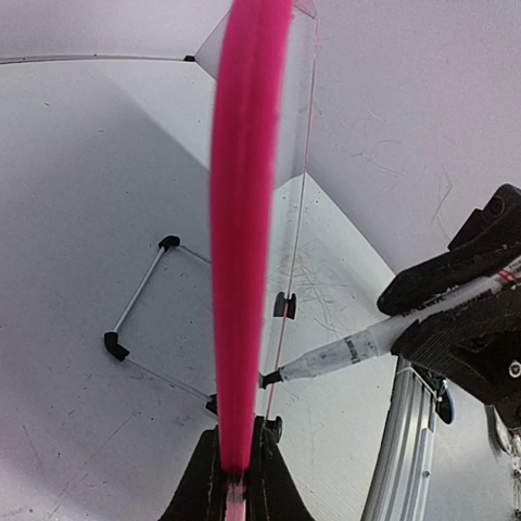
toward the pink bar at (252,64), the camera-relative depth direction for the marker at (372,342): closer
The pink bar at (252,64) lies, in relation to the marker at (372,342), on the left side of it in the image.
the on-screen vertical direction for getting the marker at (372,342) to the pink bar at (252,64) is up
